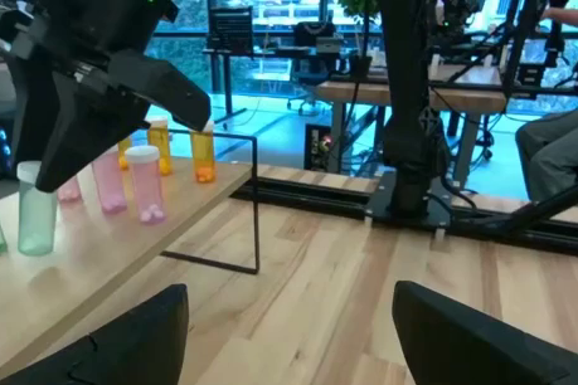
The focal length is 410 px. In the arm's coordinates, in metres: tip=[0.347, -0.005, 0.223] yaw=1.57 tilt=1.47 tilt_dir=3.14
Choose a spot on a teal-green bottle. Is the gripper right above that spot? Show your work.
Teal-green bottle: pixel (35, 209)
Going straight down, the gripper lands: below the picture
Gap right in the picture ≈ -0.151 m
Gap up in the picture ≈ 0.155 m
Picture right, in the arm's axes = (cos(yaw), sin(yaw)) = (cos(1.57), sin(1.57)) = (0.001, 1.000)
Picture up, in the arm's axes = (-sin(yaw), cos(yaw)) = (-1.000, 0.001)
Move = gap right × picture right + gap up × picture up = -0.151 × (0.001, 1.000) + 0.155 × (-1.000, 0.001) = (-0.155, -0.151) m
Goal = tip + move = (0.347, -0.005) + (-0.155, -0.151) = (0.192, -0.156) m
Distance to move = √((-0.155)² + (-0.151)²) = 0.216 m
Lined up (within 0.02 m)? 0.216 ≥ 0.02, so no
